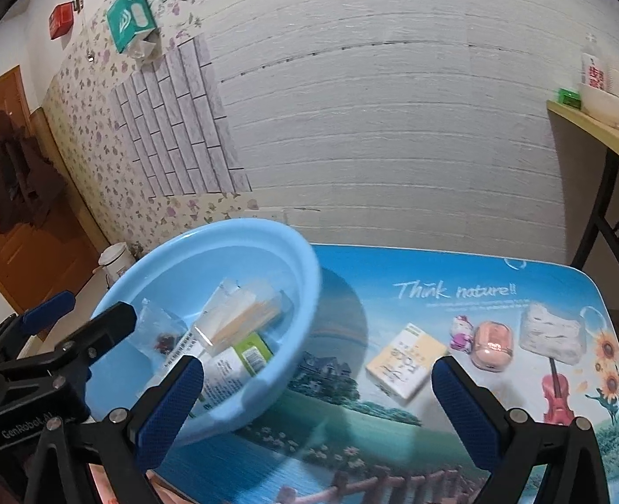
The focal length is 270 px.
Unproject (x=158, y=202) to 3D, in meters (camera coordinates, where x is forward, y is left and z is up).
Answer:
(1.176, 0.741, 0.258)

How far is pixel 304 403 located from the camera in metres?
0.211

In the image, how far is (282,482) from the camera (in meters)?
0.154

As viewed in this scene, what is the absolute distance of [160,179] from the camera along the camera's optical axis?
1065mm

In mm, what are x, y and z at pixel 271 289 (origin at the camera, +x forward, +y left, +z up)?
(294, 42, -41)

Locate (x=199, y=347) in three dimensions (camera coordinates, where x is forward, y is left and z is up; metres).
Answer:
(0.264, 0.121, -0.100)

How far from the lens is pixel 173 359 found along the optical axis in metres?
0.252

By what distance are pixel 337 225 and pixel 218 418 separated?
0.796 metres

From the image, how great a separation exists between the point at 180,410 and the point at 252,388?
60 millimetres

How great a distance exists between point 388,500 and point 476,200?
721 mm

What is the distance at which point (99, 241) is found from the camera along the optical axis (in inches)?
67.42

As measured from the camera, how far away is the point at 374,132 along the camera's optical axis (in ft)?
2.098

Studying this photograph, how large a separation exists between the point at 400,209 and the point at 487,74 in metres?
0.462

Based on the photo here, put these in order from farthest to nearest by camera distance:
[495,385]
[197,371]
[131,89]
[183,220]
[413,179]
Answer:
[183,220] > [131,89] > [413,179] > [495,385] > [197,371]

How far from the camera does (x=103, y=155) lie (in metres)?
1.107

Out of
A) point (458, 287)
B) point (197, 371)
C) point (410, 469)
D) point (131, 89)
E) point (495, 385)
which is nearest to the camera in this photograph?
point (197, 371)

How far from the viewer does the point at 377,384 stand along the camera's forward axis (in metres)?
0.212

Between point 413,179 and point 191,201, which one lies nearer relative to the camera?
point 413,179

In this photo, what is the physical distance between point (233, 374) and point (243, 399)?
76 millimetres

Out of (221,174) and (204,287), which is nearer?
(204,287)

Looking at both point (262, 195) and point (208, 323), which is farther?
point (262, 195)

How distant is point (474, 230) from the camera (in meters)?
0.687

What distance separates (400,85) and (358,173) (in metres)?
0.282
